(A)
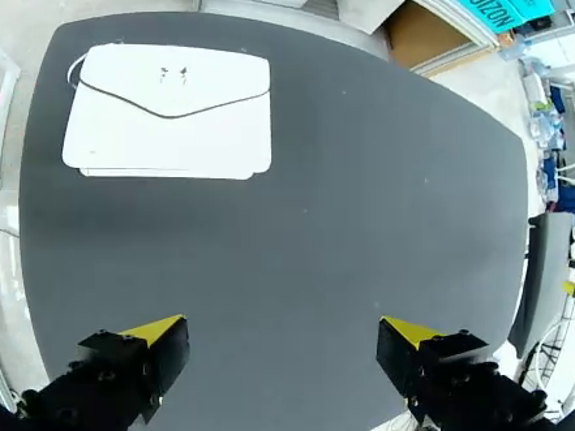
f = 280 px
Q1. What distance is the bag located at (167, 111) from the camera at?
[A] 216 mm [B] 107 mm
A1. A

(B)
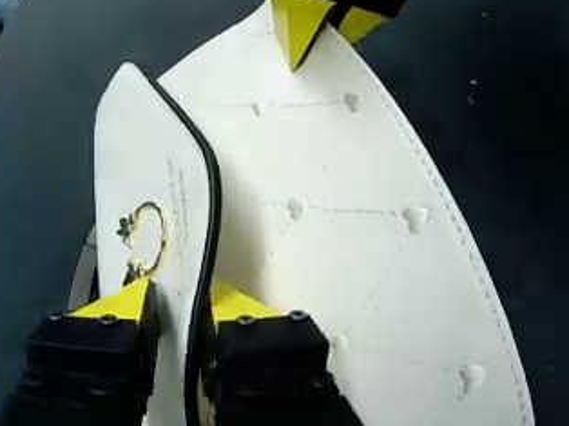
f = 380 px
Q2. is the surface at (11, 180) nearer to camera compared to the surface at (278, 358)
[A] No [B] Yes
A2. A

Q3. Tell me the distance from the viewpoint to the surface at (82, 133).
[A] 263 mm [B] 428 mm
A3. A

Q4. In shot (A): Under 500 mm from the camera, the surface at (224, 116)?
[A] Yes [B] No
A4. A

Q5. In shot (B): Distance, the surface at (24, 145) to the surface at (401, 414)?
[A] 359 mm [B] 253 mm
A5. A

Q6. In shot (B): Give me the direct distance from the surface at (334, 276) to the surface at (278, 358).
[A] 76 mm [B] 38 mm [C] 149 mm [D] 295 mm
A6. B

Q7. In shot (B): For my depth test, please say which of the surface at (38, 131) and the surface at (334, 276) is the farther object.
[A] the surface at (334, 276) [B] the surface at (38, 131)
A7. B

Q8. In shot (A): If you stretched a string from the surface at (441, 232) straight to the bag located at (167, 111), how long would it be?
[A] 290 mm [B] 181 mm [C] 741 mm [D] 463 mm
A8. D

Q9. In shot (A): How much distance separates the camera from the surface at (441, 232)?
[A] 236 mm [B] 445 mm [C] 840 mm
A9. B

